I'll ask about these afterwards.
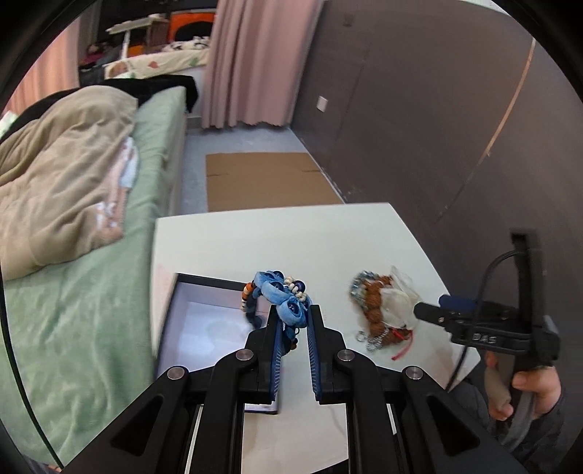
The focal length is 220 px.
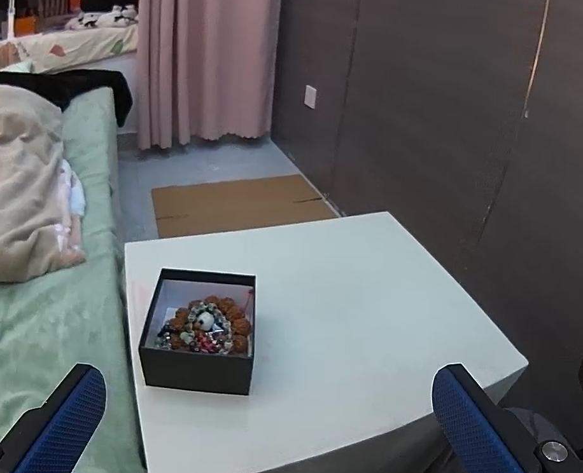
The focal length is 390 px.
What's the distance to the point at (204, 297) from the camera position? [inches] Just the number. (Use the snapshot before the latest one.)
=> 8.7
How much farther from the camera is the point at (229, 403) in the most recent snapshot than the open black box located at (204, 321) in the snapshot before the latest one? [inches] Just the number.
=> 4.7
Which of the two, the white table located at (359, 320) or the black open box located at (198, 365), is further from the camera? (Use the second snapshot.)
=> white table
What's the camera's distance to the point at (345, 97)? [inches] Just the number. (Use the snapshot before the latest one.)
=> 37.3
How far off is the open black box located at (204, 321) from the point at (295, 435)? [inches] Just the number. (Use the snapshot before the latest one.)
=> 6.1
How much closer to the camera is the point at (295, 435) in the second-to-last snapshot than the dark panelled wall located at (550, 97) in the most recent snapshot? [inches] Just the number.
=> 18.3
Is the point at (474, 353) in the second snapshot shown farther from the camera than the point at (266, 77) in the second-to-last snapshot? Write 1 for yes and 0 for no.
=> 0
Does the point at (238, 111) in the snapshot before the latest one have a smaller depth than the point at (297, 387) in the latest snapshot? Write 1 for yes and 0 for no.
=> 0
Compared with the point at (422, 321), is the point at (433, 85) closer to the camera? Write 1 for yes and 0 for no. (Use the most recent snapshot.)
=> 0
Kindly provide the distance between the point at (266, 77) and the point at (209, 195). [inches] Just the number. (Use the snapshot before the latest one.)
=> 38.4
